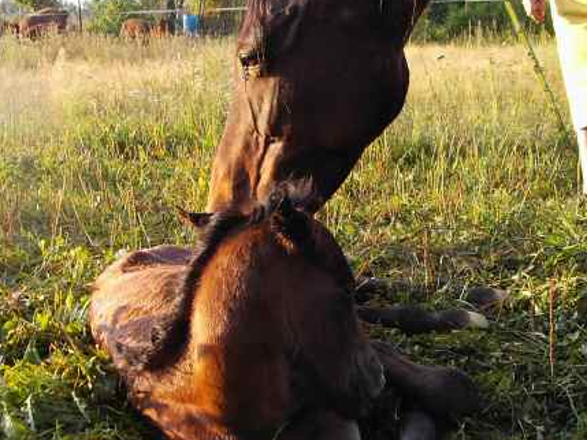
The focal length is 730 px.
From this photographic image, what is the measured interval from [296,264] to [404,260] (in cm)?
181

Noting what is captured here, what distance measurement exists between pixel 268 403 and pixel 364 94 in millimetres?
1299

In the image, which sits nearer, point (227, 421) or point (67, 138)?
point (227, 421)

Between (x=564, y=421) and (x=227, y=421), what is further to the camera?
(x=564, y=421)

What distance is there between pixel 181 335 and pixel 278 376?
1.05ft

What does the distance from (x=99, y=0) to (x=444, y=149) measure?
81.2 ft

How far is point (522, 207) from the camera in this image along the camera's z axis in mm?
4085

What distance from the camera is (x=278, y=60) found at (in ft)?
8.60

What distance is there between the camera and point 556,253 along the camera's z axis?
330cm

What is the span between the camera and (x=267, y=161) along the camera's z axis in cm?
269

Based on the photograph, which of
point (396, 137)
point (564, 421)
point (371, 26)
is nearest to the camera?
point (564, 421)

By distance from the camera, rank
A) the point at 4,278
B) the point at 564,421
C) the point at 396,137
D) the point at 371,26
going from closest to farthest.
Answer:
the point at 564,421 < the point at 371,26 < the point at 4,278 < the point at 396,137

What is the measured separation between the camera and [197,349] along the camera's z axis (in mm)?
1909

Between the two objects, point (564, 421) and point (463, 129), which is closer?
point (564, 421)

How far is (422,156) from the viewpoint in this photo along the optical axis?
5.54 metres

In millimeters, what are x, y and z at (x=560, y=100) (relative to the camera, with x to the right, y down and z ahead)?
(3057, -1372, 8341)

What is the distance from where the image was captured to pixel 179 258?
2817 mm

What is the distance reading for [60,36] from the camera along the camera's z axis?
12.9 m

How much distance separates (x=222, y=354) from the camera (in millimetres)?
1851

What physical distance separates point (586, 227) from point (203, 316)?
246 cm

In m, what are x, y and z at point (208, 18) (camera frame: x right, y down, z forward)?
(-2.52, -6.00, 21.69)

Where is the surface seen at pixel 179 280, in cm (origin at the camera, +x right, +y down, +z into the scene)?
(-32, 17, 210)

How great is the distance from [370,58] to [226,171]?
681mm
